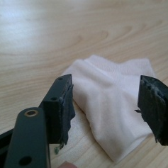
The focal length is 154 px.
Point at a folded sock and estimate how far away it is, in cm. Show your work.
Location: (111, 76)
Opposite edges: (98, 56), (143, 140)
Span in the image = √((143 − 98)² + (140 − 56)²) = 95 px
True span ≈ 9.8 cm
Distance from the camera = focal length × true span / span in the image = 154 × 9.8 / 95 = 15.9 cm
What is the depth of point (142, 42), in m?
0.220
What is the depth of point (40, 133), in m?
0.057
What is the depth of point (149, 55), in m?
0.207
